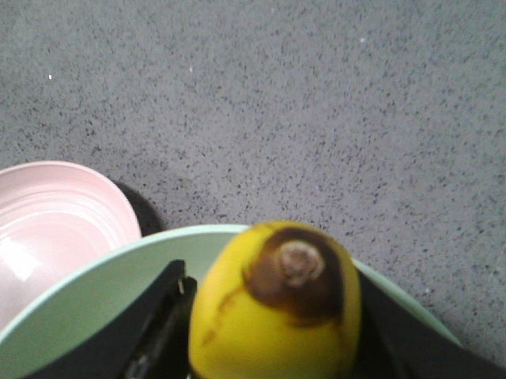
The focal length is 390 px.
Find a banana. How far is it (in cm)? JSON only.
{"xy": [277, 312], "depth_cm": 7.1}
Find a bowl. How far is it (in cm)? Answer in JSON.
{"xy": [66, 215], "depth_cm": 28.9}
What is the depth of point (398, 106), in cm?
29.5
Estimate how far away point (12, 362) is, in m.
0.154
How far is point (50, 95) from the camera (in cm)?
37.2
